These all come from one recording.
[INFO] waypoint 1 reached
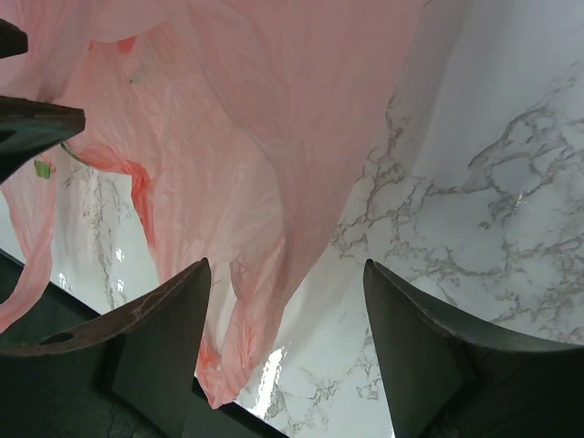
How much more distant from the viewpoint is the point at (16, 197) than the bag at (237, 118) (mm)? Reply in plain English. The depth offset of the point at (16, 197) relative to the bag at (237, 118) is 73 mm.
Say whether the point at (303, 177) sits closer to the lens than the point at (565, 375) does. No
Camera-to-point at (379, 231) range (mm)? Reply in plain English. Seen from the camera, the point at (379, 231) lies at a depth of 173 mm.
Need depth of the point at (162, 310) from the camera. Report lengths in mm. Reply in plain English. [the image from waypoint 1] The picture puts the point at (162, 310) at a depth of 95 mm.
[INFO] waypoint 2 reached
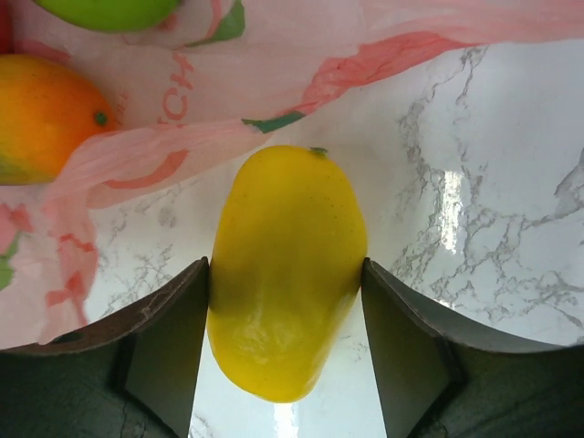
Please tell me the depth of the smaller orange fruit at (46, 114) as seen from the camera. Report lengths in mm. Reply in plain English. From the lens, the smaller orange fruit at (46, 114) is about 164 mm away.
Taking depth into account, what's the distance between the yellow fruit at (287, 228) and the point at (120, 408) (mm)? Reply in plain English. distance from the yellow fruit at (287, 228) to the point at (120, 408) is roughly 73 mm
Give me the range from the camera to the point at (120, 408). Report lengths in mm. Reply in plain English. In this image, the depth of the point at (120, 408) is roughly 70 mm.
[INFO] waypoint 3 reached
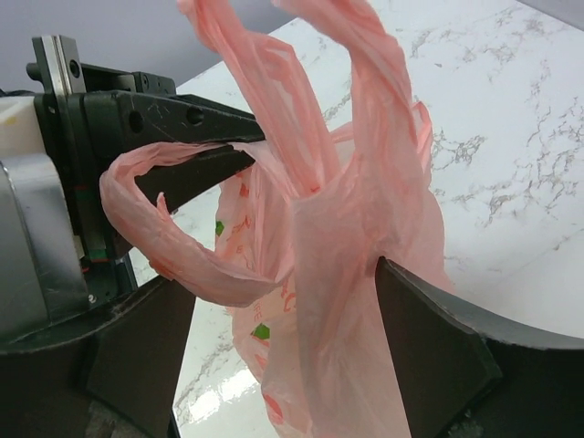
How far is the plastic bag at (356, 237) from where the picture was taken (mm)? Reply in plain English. The distance between the lens and the plastic bag at (356, 237) is 134 mm.
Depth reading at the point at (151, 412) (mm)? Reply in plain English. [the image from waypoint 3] The range from the camera to the point at (151, 412) is 99 mm.
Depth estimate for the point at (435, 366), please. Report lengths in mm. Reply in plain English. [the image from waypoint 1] The range from the camera to the point at (435, 366) is 78 mm.
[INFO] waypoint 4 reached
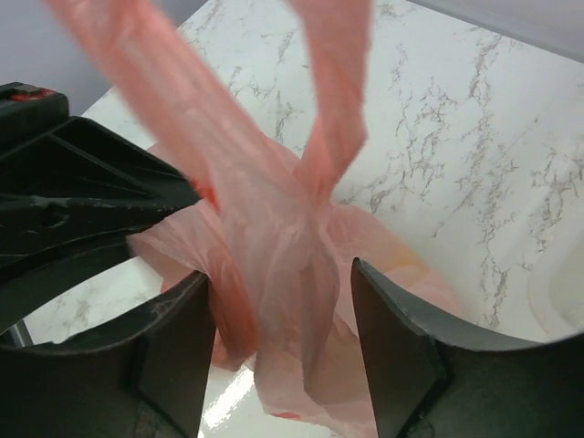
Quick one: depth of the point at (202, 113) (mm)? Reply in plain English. The point at (202, 113) is at a depth of 112 mm.
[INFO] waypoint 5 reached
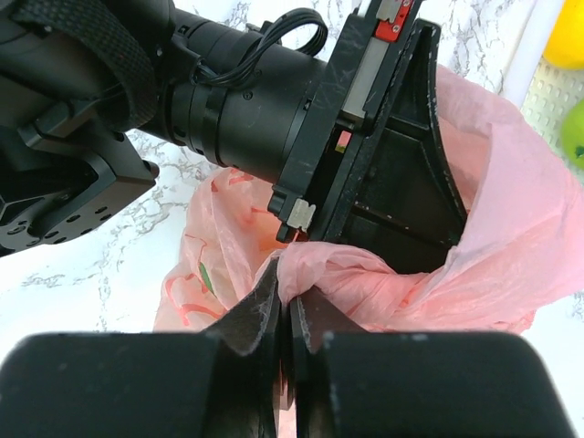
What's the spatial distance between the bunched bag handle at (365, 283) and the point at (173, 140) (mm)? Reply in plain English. In the real scene, the bunched bag handle at (365, 283) and the point at (173, 140) are separated by 103 mm, point to point.
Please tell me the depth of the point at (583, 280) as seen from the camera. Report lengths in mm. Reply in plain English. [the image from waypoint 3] The camera is separated from the point at (583, 280) by 342 mm.
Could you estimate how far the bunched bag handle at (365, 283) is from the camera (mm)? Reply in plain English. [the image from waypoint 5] The depth at the bunched bag handle at (365, 283) is 119 mm.
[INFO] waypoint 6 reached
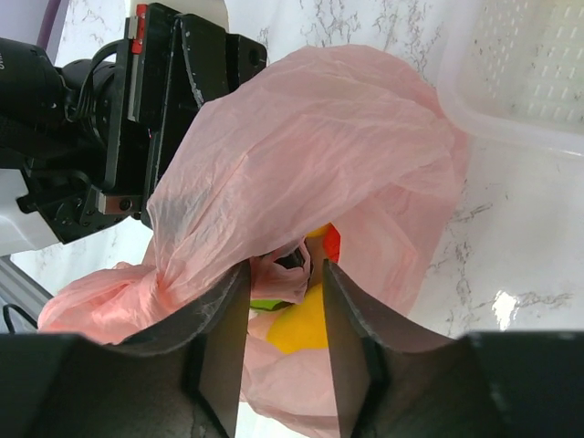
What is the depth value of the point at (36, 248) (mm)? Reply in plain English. Measured from the camera, the point at (36, 248) is 257 mm away.
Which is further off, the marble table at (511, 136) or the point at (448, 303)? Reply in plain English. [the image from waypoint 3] Measured from the camera, the farther of the marble table at (511, 136) and the point at (448, 303) is the marble table at (511, 136).
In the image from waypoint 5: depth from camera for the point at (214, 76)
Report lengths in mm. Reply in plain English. The point at (214, 76) has a depth from the camera of 134 mm.
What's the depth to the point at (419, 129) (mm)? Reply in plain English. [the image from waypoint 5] The distance between the lens and the point at (419, 129) is 140 mm.
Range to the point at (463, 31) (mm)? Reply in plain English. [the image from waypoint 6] Measured from the camera, the point at (463, 31) is 230 mm away.
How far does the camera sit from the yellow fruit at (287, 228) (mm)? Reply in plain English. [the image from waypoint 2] Relative to the camera, the yellow fruit at (287, 228) sits at a depth of 126 mm.
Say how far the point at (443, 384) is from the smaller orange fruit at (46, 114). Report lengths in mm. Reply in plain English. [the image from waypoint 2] Straight-line distance, the point at (443, 384) to the smaller orange fruit at (46, 114): 190 mm.
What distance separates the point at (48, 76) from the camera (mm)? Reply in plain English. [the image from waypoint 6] The range from the camera to the point at (48, 76) is 191 mm.
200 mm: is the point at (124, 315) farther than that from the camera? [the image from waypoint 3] No
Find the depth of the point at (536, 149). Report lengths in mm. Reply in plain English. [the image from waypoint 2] The camera sees the point at (536, 149) at a depth of 159 mm.
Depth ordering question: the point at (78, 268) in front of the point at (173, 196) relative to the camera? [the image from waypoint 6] No
